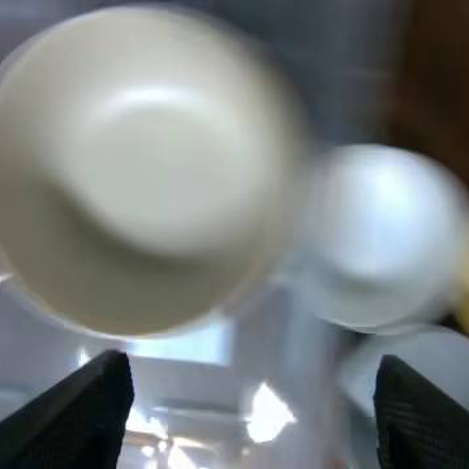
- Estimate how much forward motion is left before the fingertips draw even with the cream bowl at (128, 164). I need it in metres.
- The forward distance from the fingertips along the gripper's pointing direction to the cream bowl at (128, 164) is 0.203 metres.
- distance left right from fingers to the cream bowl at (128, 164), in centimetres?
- I need to move sideways to line up with the cream bowl at (128, 164), and the move is 8.1 centimetres left.
